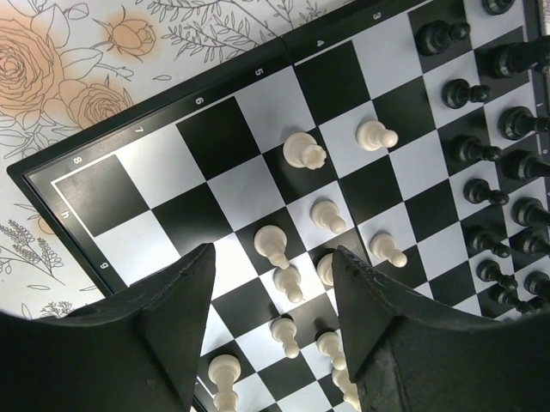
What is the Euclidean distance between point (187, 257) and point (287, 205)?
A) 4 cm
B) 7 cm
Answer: B
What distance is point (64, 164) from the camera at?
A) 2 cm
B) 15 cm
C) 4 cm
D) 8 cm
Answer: B
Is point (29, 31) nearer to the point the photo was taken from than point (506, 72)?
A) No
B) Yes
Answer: B
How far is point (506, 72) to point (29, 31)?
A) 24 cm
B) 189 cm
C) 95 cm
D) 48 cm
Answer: A
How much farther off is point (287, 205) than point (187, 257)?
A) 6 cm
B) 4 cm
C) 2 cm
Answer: A
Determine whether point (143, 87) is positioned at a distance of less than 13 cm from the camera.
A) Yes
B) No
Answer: B
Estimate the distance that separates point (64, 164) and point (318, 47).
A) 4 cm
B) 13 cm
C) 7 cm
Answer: B
